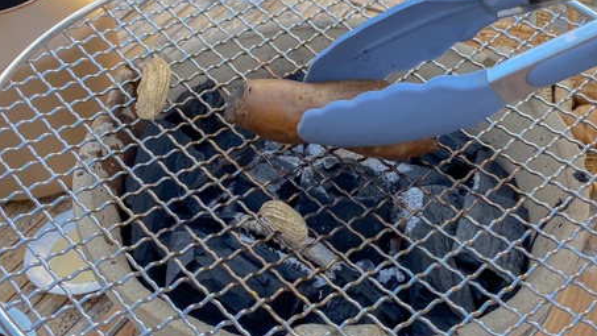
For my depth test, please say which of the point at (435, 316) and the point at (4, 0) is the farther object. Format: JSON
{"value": "point at (4, 0)"}
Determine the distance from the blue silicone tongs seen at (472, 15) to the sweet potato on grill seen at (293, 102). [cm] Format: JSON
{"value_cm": 9.9}
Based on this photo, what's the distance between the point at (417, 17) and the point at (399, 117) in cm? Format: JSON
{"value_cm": 5.7}
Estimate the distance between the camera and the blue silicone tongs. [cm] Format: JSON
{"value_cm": 56.1}
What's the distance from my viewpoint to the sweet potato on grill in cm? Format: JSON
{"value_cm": 59.0}
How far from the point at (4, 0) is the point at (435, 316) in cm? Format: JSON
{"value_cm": 32.2}
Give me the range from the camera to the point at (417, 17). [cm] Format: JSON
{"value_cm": 56.9}
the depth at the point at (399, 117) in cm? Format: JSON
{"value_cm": 54.0}
